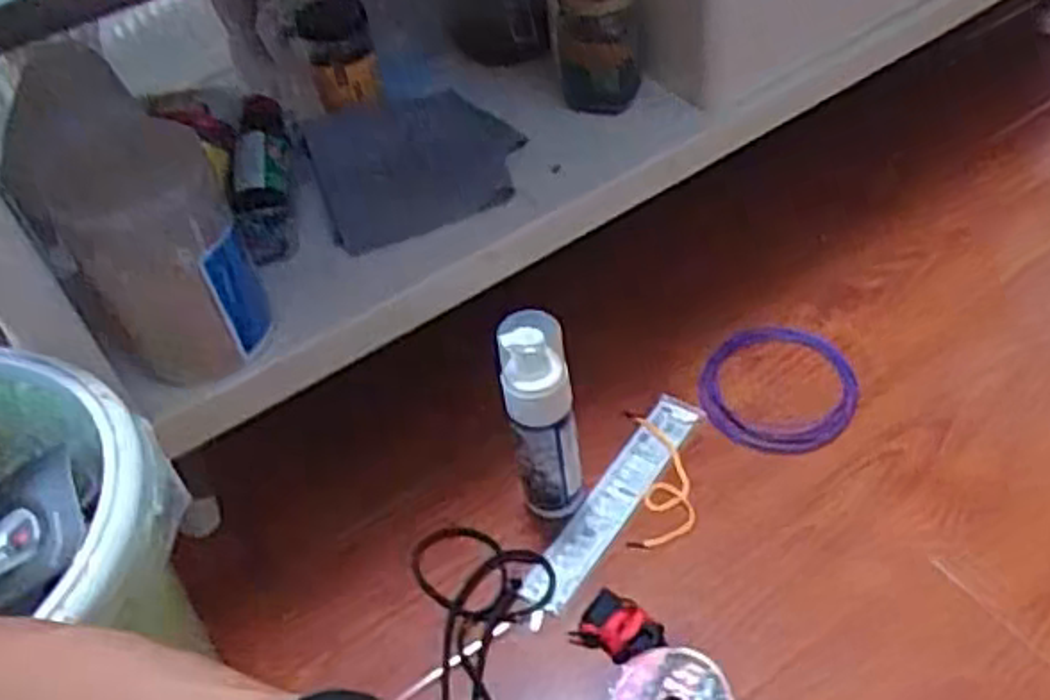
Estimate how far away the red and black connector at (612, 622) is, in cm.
69.0
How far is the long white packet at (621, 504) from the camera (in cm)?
77.5
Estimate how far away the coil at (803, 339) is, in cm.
83.8
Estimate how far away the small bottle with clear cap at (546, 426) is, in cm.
71.4
